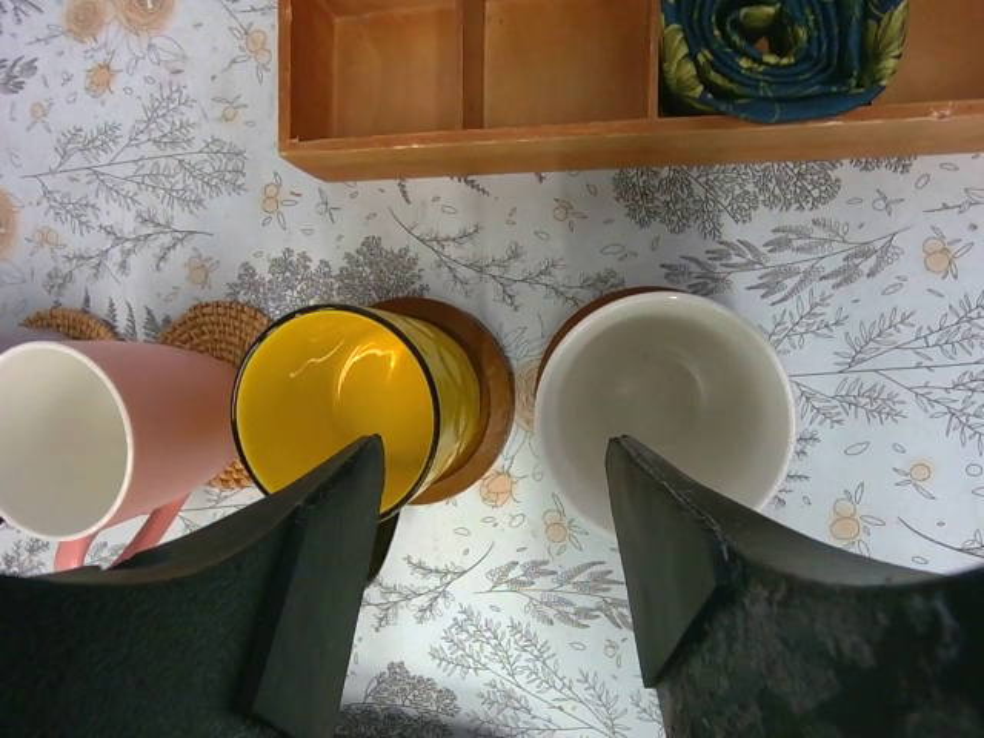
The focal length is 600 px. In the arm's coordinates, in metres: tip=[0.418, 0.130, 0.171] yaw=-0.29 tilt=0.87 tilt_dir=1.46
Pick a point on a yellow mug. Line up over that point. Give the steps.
Yellow mug: pixel (335, 375)
Going straight down, the gripper lands at: (526, 429)
Error right in the picture ≈ -0.114 m
Error up in the picture ≈ 0.015 m
Picture right, in the arm's axes = (cos(yaw), sin(yaw)) = (cos(-0.29), sin(-0.29)) = (0.958, -0.286)
Picture up, in the arm's axes = (-sin(yaw), cos(yaw)) = (0.286, 0.958)
Move = error right · picture right + error up · picture up = -0.114 · (0.958, -0.286) + 0.015 · (0.286, 0.958) = (-0.105, 0.047) m
Goal = tip + move = (0.418, 0.130) + (-0.105, 0.047) = (0.313, 0.177) m
Distance to move = √((-0.105)² + 0.047²) = 0.115 m
Lined up already (within 0.02 m)? 0.115 ≥ 0.02, so no
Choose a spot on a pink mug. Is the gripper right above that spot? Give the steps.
Pink mug: pixel (86, 452)
Going straight down, the gripper lands at: (526, 429)
Error right in the picture ≈ -0.217 m
Error up in the picture ≈ -0.021 m
Picture right, in the arm's axes = (cos(yaw), sin(yaw)) = (cos(-0.29), sin(-0.29)) = (0.958, -0.286)
Picture up, in the arm's axes = (-sin(yaw), cos(yaw)) = (0.286, 0.958)
Move = error right · picture right + error up · picture up = -0.217 · (0.958, -0.286) + (-0.021) · (0.286, 0.958) = (-0.214, 0.042) m
Goal = tip + move = (0.418, 0.130) + (-0.214, 0.042) = (0.204, 0.172) m
Distance to move = √((-0.214)² + 0.042²) = 0.218 m
Lined up (within 0.02 m)? 0.218 ≥ 0.02, so no
